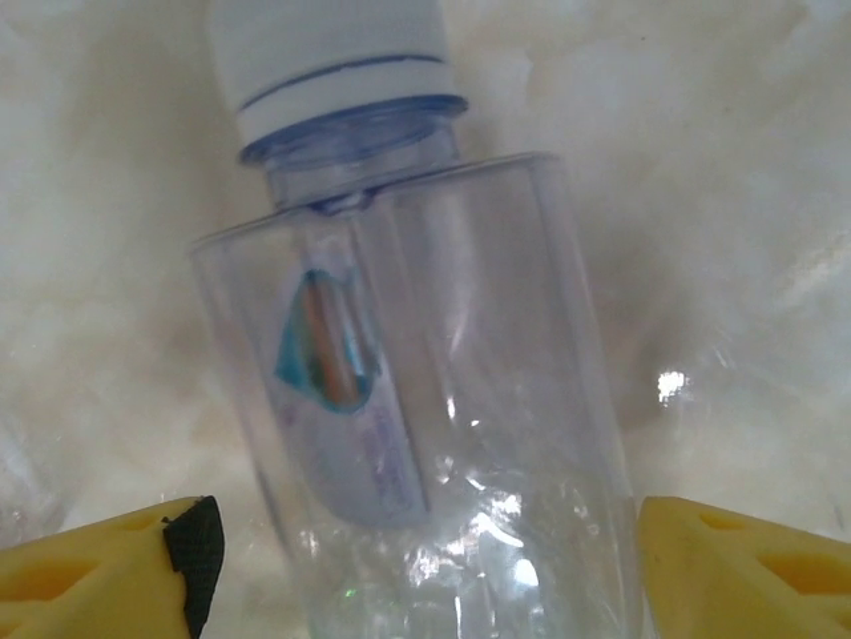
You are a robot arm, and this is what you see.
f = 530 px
(1) Along the gripper's pointing direction, would the white cap lie beyond a 1 centimeter advance?
A: Yes B: No
Solution: A
(2) vertical distance from gripper axis to the white cap (gripper frame)?
A: 7.4 centimeters up B: 7.4 centimeters down
Solution: A
(3) Figure out whether the white cap lies left or right of the hand.
A: right B: left
Solution: B
